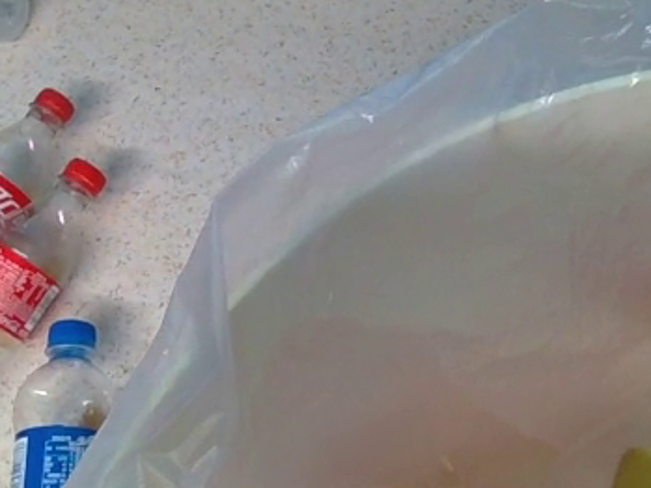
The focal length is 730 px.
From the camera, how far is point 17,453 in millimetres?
397

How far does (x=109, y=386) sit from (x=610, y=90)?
37.6 cm

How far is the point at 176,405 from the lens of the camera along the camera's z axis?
13.8cm

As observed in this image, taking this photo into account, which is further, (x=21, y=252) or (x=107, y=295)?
(x=107, y=295)

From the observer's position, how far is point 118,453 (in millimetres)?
136

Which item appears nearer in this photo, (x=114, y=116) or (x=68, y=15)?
(x=114, y=116)

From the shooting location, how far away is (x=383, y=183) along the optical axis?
14.9 centimetres

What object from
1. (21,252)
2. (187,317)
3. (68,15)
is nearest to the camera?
(187,317)

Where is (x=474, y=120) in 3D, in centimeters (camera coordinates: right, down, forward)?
(2.9, -2.4, 14.6)

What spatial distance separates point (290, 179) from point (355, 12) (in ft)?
1.488

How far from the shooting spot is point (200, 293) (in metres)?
0.144

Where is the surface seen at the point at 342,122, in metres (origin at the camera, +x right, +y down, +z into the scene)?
(0.003, -0.025, 0.150)

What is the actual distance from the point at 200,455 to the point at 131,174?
0.423 metres

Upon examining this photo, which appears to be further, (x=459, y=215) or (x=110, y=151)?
(x=110, y=151)

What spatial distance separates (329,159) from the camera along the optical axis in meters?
0.150

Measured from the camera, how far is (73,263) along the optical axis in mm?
509

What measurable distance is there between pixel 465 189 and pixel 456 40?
411 millimetres

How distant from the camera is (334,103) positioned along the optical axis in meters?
0.535

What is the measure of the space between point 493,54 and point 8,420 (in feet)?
1.407

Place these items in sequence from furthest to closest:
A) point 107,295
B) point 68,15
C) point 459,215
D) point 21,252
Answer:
point 68,15 > point 107,295 > point 21,252 > point 459,215

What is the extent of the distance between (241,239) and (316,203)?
1.7 centimetres

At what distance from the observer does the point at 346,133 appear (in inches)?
5.90

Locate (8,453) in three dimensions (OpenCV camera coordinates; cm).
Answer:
(-20.5, 13.6, 45.6)
